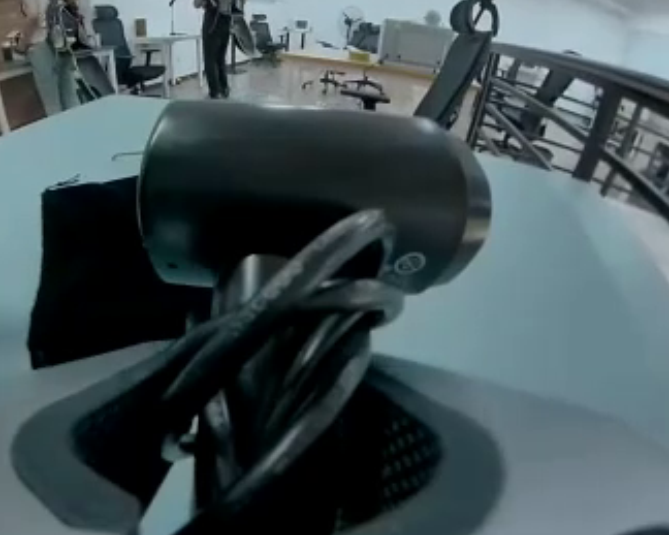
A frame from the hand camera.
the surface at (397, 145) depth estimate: 4.1 inches
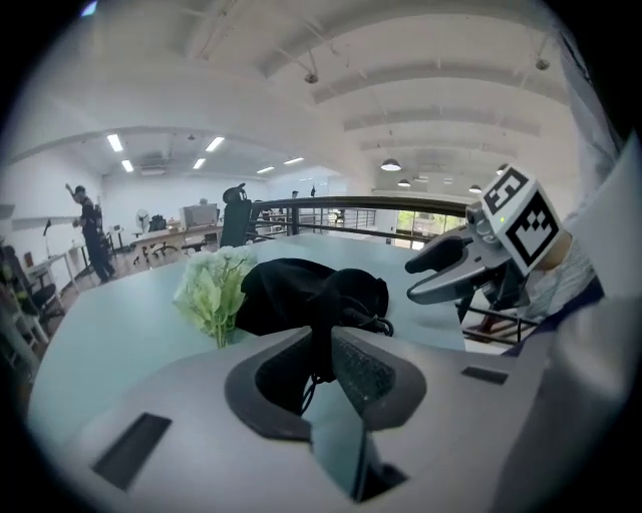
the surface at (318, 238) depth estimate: 33.8 inches
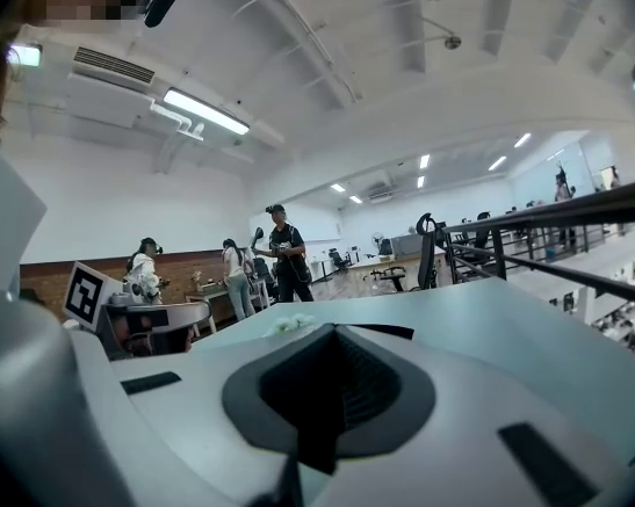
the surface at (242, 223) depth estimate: 142.8 inches
